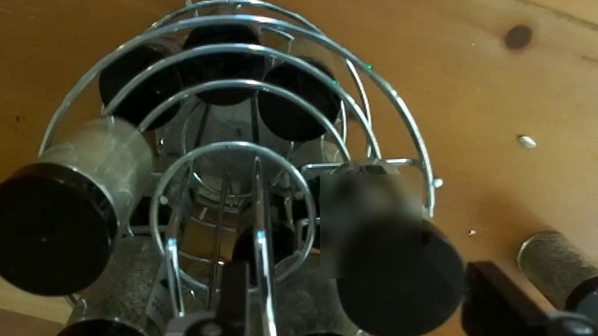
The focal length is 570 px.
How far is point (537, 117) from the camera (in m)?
0.397
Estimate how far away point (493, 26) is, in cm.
37.3
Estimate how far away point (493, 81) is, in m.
0.387
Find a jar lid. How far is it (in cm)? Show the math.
Pixel: (46, 222)
Endpoints: (18, 287), (75, 171)
Span in pixels = sqrt((75 - 18)^2 + (287 - 171)^2) = 129 px
Actual span: about 4.4 cm
Depth = focal length * actual span / span in pixels = 570 * 4.4 / 129 = 19.4 cm
